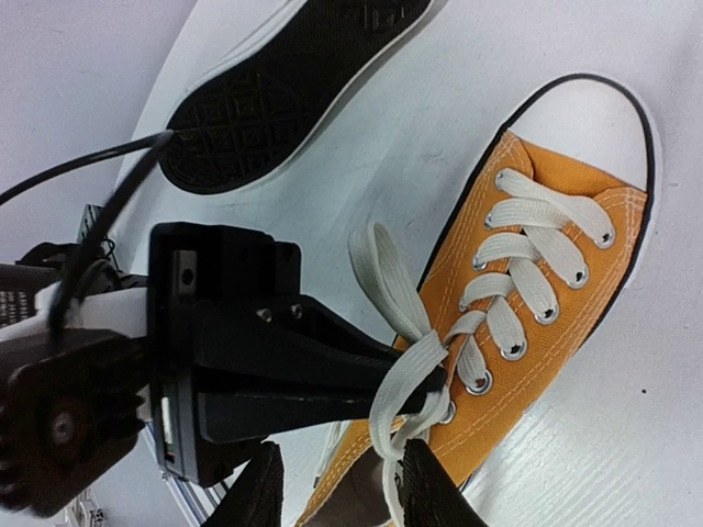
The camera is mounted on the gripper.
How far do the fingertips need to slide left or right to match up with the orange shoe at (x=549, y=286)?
right: 6.6 cm

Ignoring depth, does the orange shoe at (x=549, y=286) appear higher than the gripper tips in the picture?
yes

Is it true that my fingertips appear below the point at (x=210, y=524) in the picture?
no

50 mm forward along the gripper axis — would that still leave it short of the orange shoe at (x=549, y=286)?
no

